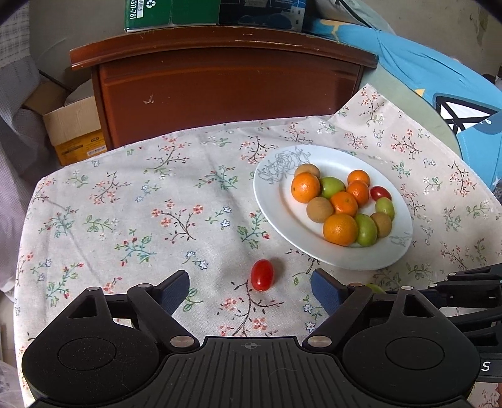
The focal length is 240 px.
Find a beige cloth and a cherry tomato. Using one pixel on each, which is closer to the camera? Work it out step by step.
Beige cloth: pixel (176, 201), depth ≈ 24.6 cm
Cherry tomato: pixel (262, 275), depth ≈ 18.8 cm
Depths: 18.8 < 24.6
Closer: cherry tomato
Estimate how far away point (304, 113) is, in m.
0.388
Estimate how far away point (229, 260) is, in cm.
20.4
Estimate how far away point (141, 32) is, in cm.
18.2
